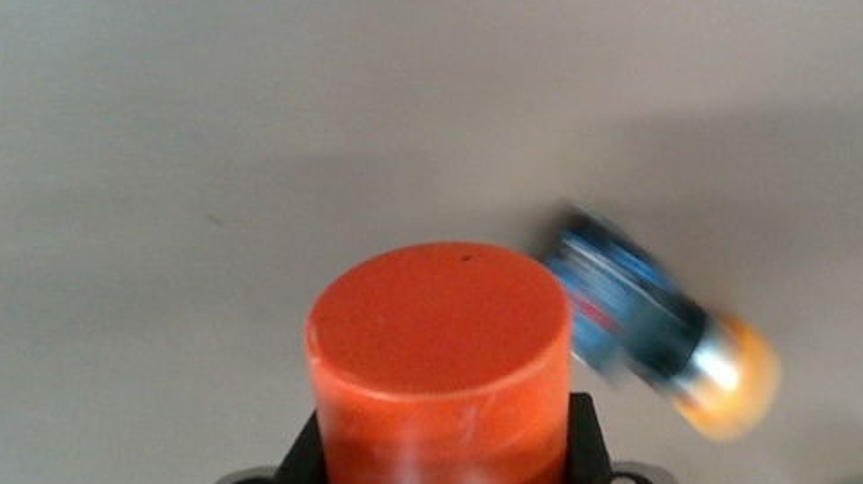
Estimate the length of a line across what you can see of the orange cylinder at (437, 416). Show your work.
Real size ≈ 4.2 cm
Endpoints: (318, 416), (565, 416)
Apparent size = 565 − 318 = 247 px
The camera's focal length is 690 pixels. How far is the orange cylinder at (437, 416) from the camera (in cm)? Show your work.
Depth = focal length × real size ÷ apparent size = 690 × 4.2 ÷ 247 = 11.7 cm
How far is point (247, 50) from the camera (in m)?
0.206
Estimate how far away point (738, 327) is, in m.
0.235
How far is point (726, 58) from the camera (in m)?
0.197
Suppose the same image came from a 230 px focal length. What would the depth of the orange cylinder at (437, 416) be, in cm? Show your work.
Depth = focal length × real size ÷ apparent size = 230 × 4.2 ÷ 247 = 3.9 cm
